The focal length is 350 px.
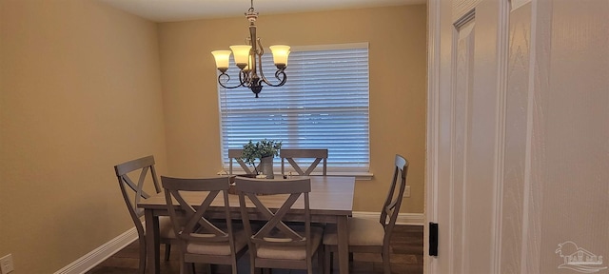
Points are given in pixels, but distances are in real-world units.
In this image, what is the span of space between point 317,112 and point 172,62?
1745 millimetres

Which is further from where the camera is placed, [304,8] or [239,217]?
[304,8]

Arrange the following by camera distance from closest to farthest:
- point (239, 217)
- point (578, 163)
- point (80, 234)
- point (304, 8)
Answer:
point (578, 163)
point (239, 217)
point (80, 234)
point (304, 8)

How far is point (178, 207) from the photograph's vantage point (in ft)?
7.64

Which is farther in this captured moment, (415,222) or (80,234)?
(415,222)

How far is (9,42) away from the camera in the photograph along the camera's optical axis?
230 cm

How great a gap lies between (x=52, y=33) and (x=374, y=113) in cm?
291

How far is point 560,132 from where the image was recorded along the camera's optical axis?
414mm

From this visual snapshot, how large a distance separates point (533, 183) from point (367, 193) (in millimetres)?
3416

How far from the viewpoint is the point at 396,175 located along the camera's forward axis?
2.57 meters

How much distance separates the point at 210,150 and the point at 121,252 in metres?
1.35

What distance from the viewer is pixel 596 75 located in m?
0.36

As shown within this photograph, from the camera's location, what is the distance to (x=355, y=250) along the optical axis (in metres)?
2.36

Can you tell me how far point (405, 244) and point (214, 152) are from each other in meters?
2.29

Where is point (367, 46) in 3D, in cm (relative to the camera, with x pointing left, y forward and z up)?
(-66, 361, 94)

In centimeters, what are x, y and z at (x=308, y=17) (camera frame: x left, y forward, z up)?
(-5, 365, 126)

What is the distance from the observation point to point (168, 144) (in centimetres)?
410

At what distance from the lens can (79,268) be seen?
2.88 meters

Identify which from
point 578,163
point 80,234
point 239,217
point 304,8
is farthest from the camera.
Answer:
point 304,8

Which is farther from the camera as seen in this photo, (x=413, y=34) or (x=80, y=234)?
(x=413, y=34)

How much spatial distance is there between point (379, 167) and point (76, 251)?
2906 millimetres

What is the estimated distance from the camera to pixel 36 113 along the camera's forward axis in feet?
8.22

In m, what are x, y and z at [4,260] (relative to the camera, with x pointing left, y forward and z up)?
(1.98, 2.29, -0.81)
